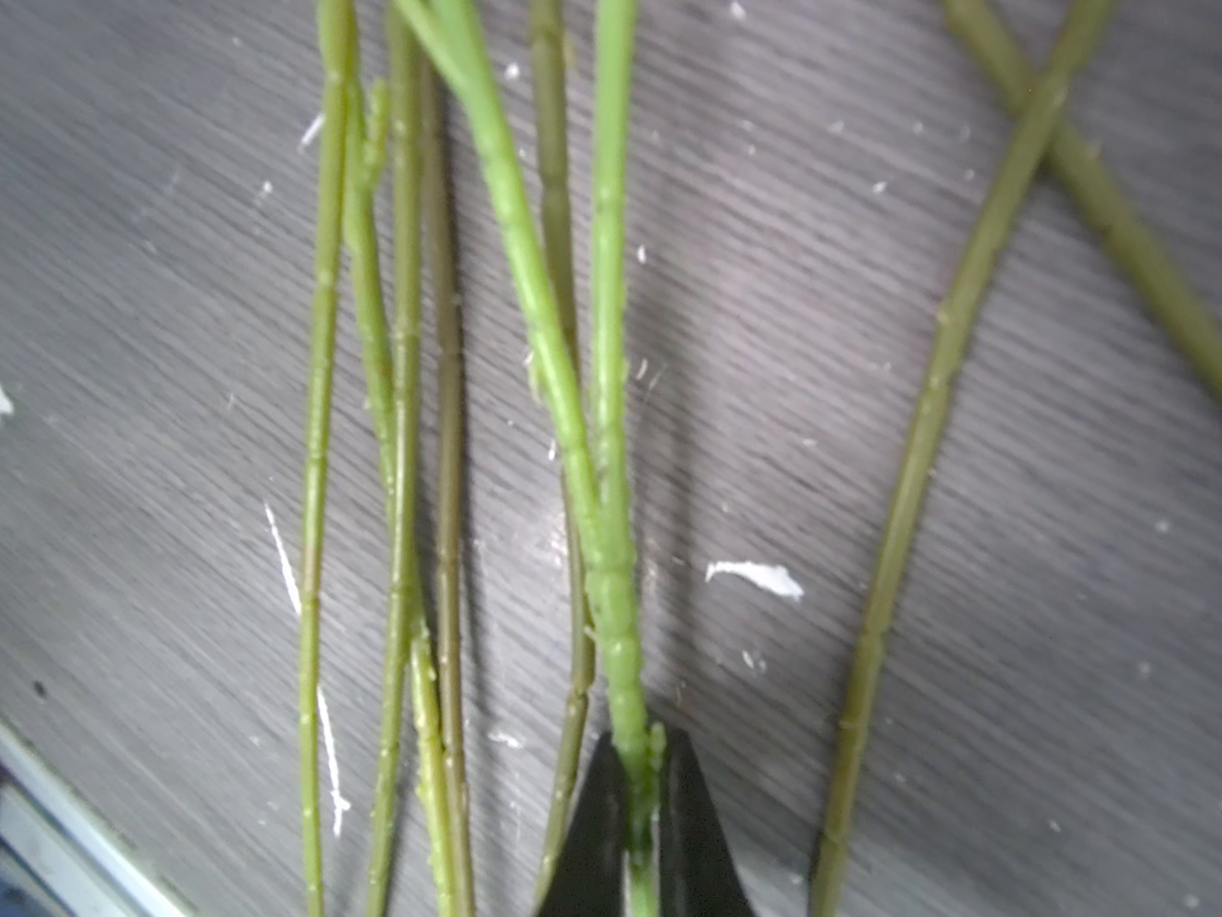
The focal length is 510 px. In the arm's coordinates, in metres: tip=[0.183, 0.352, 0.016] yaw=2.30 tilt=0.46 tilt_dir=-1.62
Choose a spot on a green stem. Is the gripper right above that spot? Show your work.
Green stem: at (958, 313)
Spot straight below the gripper: (645, 740)
Offset right in the image: about 0.046 m
Offset up in the image: about 0.073 m
Image right, in the arm's axes = (cos(yaw), sin(yaw)) = (cos(2.30), sin(2.30)) = (-0.666, 0.746)
Image up, in the arm's axes = (-sin(yaw), cos(yaw)) = (-0.746, -0.666)
Move = offset right * image right + offset up * image up = 0.046 * (-0.666, 0.746) + 0.073 * (-0.746, -0.666) = (-0.085, -0.014) m
New position = tip + move = (0.183, 0.352) + (-0.085, -0.014) = (0.098, 0.338) m
Length of the move = sqrt((-0.085)^2 + (-0.014)^2) = 0.086 m
Lined up (within 0.02 m)? 0.086 >= 0.02, so no
